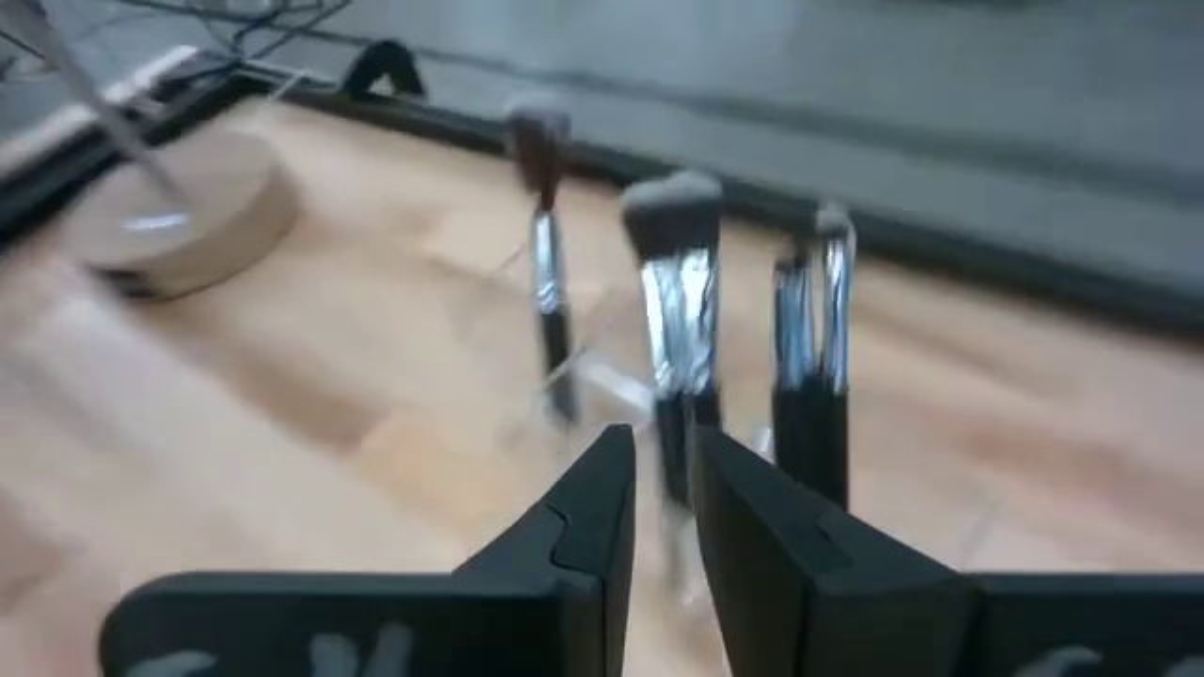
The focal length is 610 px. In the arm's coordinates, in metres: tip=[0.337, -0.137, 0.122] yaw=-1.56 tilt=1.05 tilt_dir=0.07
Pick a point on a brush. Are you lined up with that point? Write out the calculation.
Brush: at (537, 119)
Where the gripper would land, going straight down: (674, 646)
Offset right in the image ≈ -0.035 m
Offset up in the image ≈ 0.142 m
Image right, in the arm's axes = (cos(yaw), sin(yaw)) = (cos(-1.56), sin(-1.56)) = (0.011, -1.000)
Image up, in the arm's axes = (-sin(yaw), cos(yaw)) = (1.000, 0.011)
Move = offset right · image right + offset up · image up = -0.035 · (0.011, -1.000) + 0.142 · (1.000, 0.011) = (0.142, 0.037) m
Goal = tip + move = (0.337, -0.137) + (0.142, 0.037) = (0.479, -0.100) m
Length of the move = √(0.142² + 0.037²) = 0.147 m
Lined up (within 0.02 m)? 0.147 ≥ 0.02, so no
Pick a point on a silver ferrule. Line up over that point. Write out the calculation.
Silver ferrule: at (546, 228)
Where the gripper would land, going straight down: (674, 646)
Offset right in the image ≈ -0.039 m
Offset up in the image ≈ 0.128 m
Image right, in the arm's axes = (cos(yaw), sin(yaw)) = (cos(-1.56), sin(-1.56)) = (0.011, -1.000)
Image up, in the arm's axes = (-sin(yaw), cos(yaw)) = (1.000, 0.011)
Move = offset right · image right + offset up · image up = -0.039 · (0.011, -1.000) + 0.128 · (1.000, 0.011) = (0.128, 0.040) m
Goal = tip + move = (0.337, -0.137) + (0.128, 0.040) = (0.465, -0.097) m
Length of the move = √(0.128² + 0.040²) = 0.134 m
Already lined up (within 0.02 m)? 0.134 ≥ 0.02, so no
